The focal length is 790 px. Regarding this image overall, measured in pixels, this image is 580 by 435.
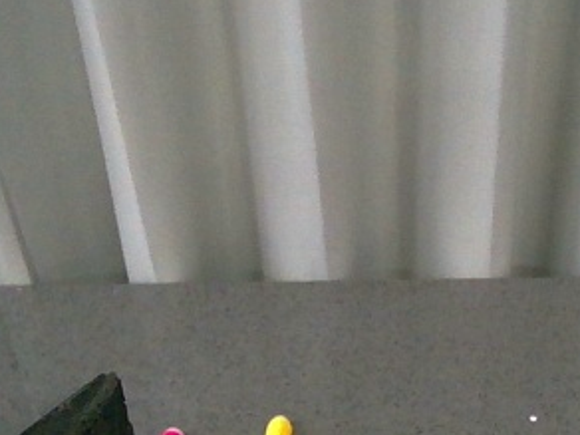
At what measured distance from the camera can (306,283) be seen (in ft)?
2.197

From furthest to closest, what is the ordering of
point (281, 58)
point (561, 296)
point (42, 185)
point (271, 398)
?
point (42, 185) → point (561, 296) → point (281, 58) → point (271, 398)

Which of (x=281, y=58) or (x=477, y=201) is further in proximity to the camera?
(x=477, y=201)

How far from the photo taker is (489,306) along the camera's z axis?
0.618 meters

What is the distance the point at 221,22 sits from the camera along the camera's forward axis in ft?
2.032

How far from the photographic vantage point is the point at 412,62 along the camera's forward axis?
621mm

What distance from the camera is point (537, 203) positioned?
26.30 inches

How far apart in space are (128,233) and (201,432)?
0.213m

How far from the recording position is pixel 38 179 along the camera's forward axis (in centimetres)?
68.3

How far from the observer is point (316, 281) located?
0.675 meters

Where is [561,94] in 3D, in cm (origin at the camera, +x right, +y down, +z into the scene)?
(22.1, -10.1, 62.6)

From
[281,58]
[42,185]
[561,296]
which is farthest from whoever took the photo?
[42,185]

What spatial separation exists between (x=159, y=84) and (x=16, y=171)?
14.4cm

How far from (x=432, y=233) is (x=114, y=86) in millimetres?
282

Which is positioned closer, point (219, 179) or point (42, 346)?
point (42, 346)

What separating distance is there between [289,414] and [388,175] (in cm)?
24.2

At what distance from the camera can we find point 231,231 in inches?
28.27

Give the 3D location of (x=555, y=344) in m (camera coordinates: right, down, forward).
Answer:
(0.195, 0.094, 0.565)

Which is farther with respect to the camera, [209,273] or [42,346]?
[209,273]

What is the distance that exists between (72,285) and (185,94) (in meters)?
0.192

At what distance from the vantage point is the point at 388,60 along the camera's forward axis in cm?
62.6

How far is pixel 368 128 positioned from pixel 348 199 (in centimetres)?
6.2

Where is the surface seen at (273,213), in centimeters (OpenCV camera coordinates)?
(-1.3, -0.3, 66.8)
